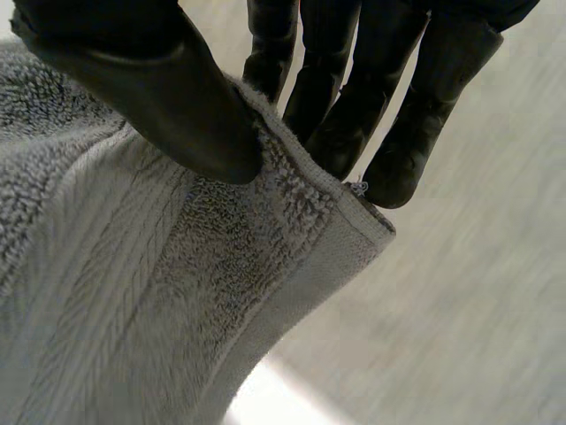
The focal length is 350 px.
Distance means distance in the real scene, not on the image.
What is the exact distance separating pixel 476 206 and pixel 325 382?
0.36 meters

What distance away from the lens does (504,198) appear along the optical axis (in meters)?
0.51

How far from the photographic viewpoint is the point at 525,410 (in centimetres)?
48.5

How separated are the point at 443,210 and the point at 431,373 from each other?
245 mm

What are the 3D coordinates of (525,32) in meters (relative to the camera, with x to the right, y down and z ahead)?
(0.365, -0.263, 0.512)

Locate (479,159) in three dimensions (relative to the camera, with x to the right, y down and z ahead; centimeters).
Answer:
(30.0, -7.5, 51.9)

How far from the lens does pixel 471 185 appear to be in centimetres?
52.0

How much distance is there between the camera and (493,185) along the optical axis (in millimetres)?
512

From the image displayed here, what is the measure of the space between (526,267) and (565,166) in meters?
0.15

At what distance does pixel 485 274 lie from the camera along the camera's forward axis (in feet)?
1.67

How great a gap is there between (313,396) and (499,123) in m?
0.51

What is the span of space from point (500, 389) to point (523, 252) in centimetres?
19.8

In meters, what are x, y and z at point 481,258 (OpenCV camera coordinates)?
(0.297, 0.071, 0.510)

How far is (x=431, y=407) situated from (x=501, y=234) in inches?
10.94

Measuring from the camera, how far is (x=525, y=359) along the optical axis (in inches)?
19.23

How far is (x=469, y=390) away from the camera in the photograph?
19.84 inches

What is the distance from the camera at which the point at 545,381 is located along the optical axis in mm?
481

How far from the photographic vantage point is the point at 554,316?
48.3cm
